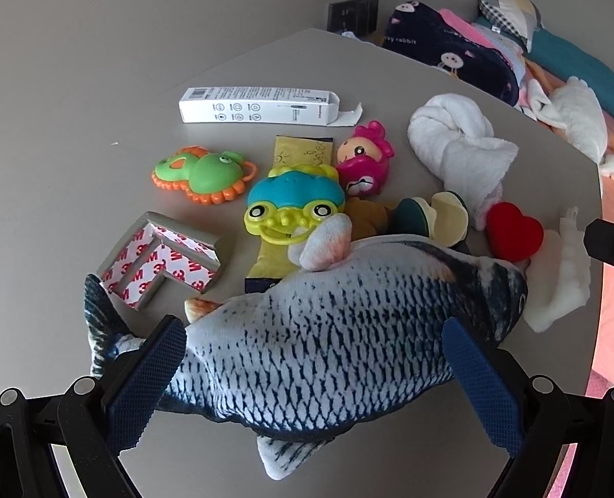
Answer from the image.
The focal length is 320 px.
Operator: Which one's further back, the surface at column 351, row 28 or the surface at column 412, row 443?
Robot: The surface at column 351, row 28.
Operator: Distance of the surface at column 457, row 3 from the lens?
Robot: 35.0in.
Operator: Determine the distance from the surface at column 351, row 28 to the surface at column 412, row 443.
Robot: 25.2in.
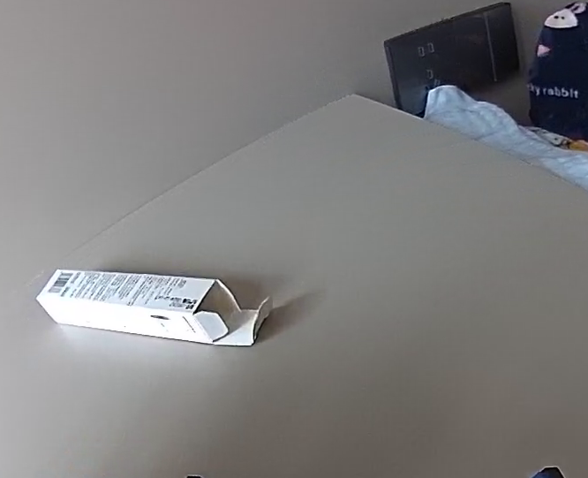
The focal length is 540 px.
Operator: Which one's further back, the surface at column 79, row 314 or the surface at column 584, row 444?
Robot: The surface at column 79, row 314.
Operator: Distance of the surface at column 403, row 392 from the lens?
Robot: 8.9in.
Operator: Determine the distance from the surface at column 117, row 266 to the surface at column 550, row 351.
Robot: 11.4in.
